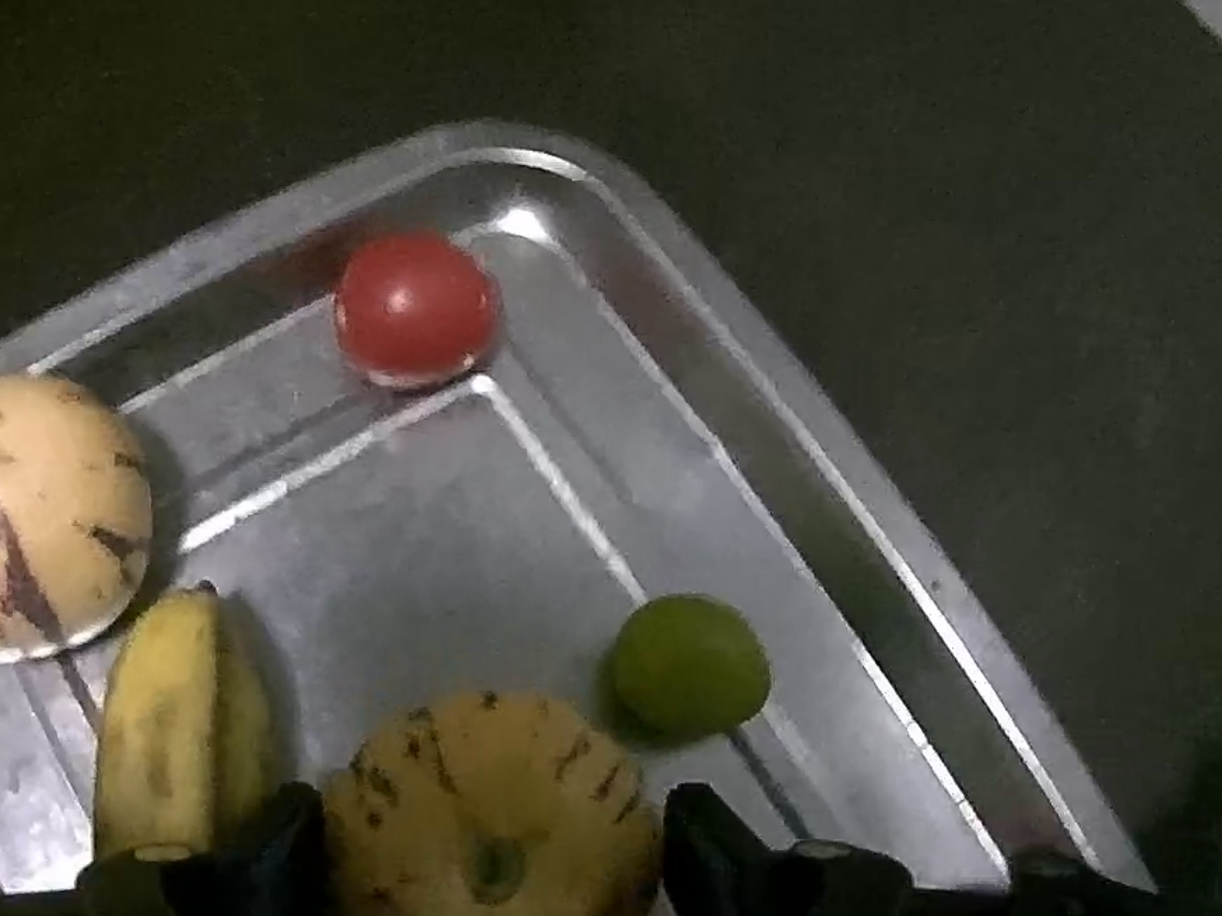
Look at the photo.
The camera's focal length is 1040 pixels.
If a fog effect that thickens with distance were added to this image, which of the striped pale fruit located at (494, 839) or the reddish fruit located at (415, 302) would look more washed out?
=> The reddish fruit
If a marble started at the reddish fruit located at (415, 302) and rolled straight toward the left edge of the photo, would it cross the photo's centre line?
=> No
